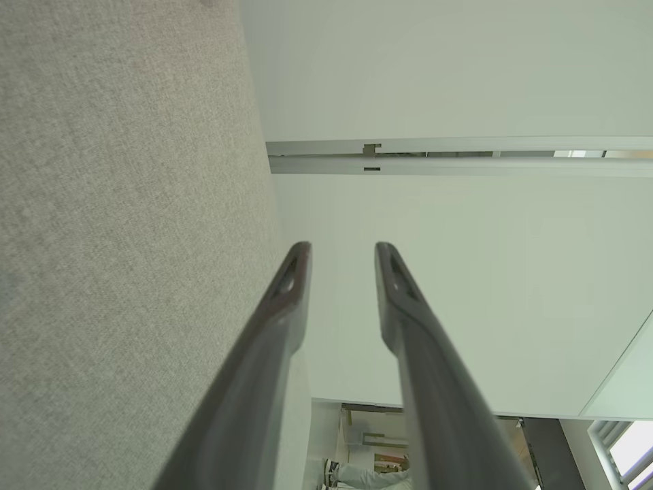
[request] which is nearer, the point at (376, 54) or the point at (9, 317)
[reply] The point at (9, 317).
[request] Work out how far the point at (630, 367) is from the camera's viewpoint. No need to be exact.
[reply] Roughly 101 cm.
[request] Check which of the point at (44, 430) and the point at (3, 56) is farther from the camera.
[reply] The point at (44, 430).
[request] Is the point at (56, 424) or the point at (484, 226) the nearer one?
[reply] The point at (56, 424).
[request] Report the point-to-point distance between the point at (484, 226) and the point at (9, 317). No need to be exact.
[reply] Roughly 80 cm.
